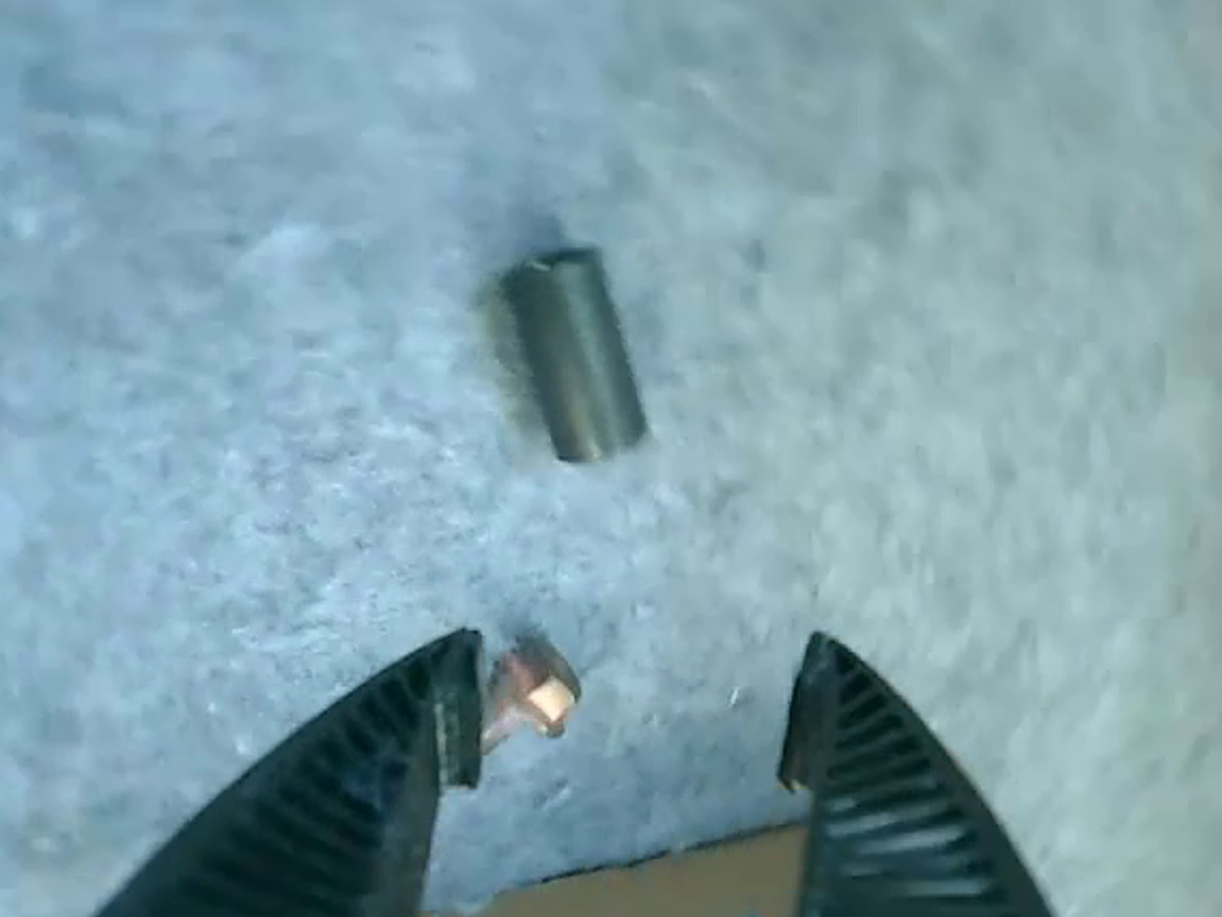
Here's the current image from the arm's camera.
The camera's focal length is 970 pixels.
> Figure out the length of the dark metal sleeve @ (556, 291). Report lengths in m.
Approx. 0.036 m.
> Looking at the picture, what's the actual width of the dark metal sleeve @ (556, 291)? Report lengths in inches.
Approx. 0.7 in.
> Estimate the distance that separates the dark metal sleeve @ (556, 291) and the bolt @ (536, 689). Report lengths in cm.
Approx. 7.4 cm.
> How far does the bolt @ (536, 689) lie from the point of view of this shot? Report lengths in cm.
Approx. 18.2 cm.
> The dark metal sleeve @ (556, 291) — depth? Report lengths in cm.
Approx. 15.9 cm.
